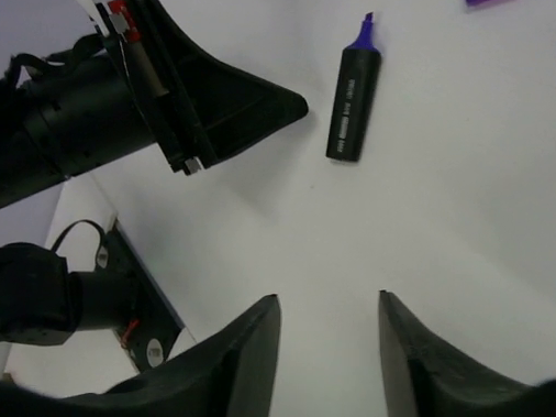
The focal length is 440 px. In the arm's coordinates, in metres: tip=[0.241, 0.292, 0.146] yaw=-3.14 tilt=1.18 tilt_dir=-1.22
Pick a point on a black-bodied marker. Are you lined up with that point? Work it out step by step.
Black-bodied marker: at (359, 67)
Where the gripper would land if it went straight down: (473, 309)
Offset right in the image: about -0.057 m
Offset up in the image: about 0.157 m
Image right, in the arm's axes = (cos(yaw), sin(yaw)) = (cos(-3.14), sin(-3.14)) = (-1.000, -0.002)
Image up, in the arm's axes = (-sin(yaw), cos(yaw)) = (0.002, -1.000)
Move = offset right * image right + offset up * image up = -0.057 * (-1.000, -0.002) + 0.157 * (0.002, -1.000) = (0.057, -0.157) m
New position = tip + move = (0.241, 0.292) + (0.057, -0.157) = (0.298, 0.135) m
Distance to move = sqrt(0.057^2 + (-0.157)^2) = 0.167 m
Lined up (within 0.02 m)? 0.167 >= 0.02, so no
